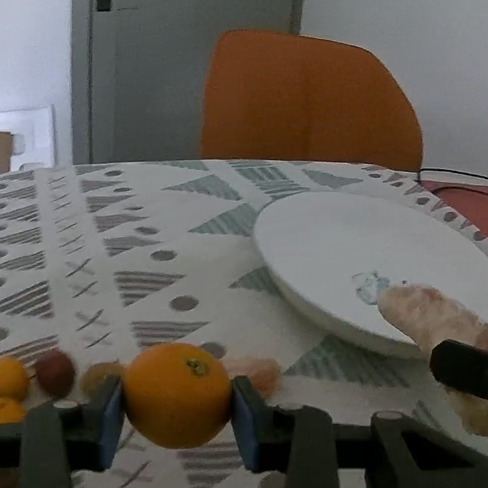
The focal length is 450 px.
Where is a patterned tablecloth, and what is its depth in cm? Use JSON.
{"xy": [40, 263], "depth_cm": 32.2}
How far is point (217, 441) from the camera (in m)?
0.214
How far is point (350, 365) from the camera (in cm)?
26.0
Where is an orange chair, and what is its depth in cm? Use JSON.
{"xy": [305, 99], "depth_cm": 79.0}
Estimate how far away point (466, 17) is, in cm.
81.1
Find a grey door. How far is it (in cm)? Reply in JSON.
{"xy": [191, 9], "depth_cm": 144.3}
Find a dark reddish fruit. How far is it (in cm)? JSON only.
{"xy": [54, 369], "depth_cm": 22.5}
